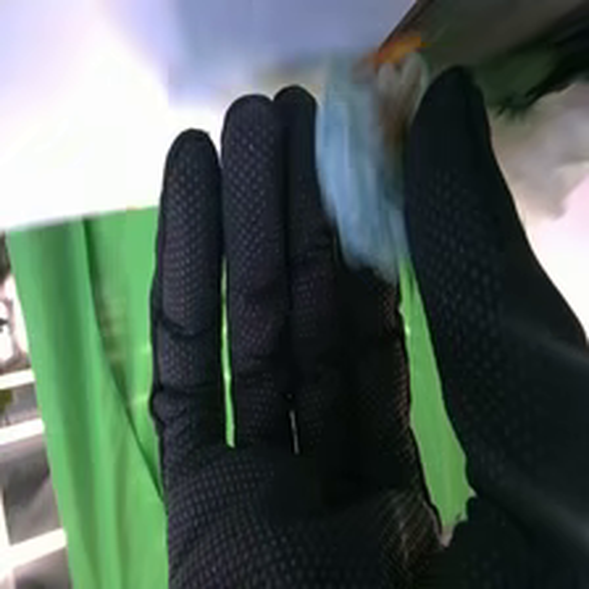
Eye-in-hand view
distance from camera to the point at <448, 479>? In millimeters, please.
1449 mm.

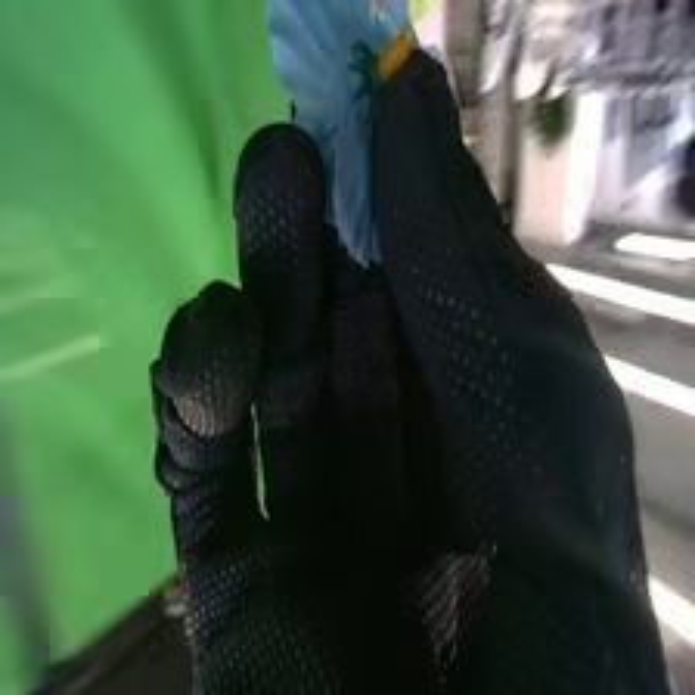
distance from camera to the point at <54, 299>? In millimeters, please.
931 mm.

